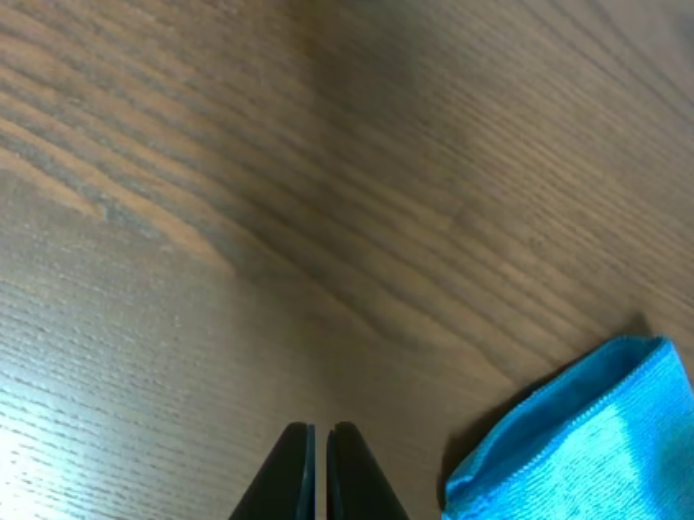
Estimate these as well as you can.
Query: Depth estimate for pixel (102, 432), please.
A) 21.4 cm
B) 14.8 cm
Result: A) 21.4 cm
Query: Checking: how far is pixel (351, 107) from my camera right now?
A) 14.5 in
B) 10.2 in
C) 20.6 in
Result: B) 10.2 in
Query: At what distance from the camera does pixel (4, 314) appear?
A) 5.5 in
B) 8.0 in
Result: B) 8.0 in
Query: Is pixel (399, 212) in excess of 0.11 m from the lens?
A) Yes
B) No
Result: A) Yes
